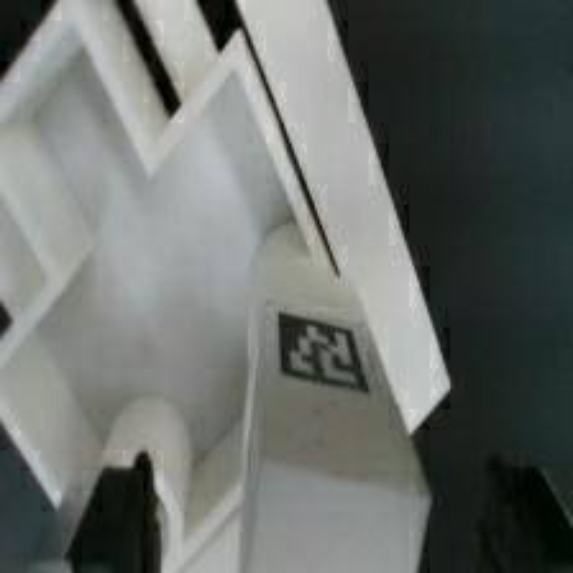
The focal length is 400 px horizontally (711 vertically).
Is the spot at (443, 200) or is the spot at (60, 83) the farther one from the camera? the spot at (443, 200)
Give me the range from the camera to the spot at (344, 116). 119 mm
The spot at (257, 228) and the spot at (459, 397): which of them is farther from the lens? the spot at (459, 397)
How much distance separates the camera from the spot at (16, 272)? 135 mm
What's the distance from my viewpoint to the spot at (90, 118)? 139 mm
